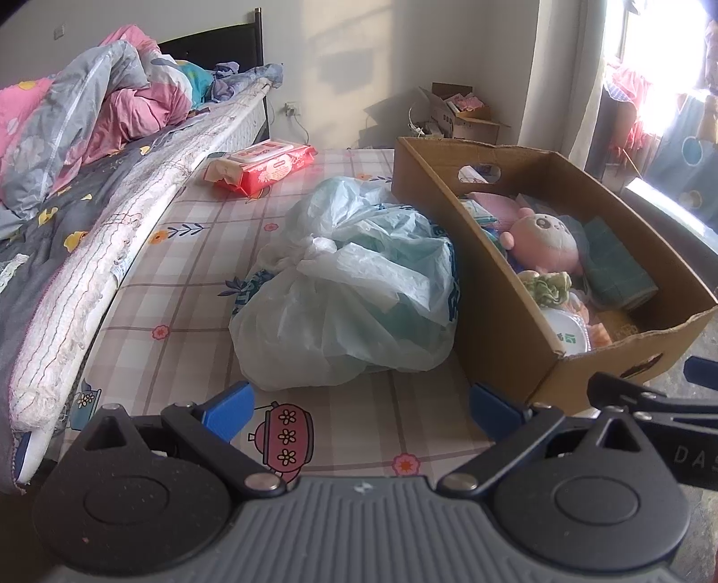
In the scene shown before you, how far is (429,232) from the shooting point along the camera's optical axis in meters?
0.28

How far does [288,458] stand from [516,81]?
193.8cm

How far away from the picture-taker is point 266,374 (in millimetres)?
262

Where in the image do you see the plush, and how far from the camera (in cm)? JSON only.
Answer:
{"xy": [544, 244], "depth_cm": 34.1}

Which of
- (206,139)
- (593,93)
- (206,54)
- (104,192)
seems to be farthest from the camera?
(206,54)

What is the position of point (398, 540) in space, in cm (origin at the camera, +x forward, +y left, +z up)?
(4.4, -0.6, -4.0)

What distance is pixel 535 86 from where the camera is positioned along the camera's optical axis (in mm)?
1306

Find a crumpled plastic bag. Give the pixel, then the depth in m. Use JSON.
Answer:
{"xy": [350, 287], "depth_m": 0.240}

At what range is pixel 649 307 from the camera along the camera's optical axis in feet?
0.98

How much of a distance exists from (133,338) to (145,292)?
0.247ft

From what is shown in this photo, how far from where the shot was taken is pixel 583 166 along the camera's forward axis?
151.4 cm

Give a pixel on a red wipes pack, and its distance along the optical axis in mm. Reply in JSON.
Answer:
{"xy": [265, 163], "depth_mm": 539}

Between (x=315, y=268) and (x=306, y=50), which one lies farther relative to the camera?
(x=306, y=50)

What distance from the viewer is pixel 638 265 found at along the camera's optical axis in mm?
317

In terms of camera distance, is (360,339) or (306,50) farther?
(306,50)

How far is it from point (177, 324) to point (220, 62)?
1.92 m

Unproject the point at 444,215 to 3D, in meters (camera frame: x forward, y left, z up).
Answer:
(0.304, -0.080, 0.072)

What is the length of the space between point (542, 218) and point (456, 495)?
39.0 cm

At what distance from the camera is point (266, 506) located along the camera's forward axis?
0.05 meters

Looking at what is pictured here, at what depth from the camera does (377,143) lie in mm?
2067
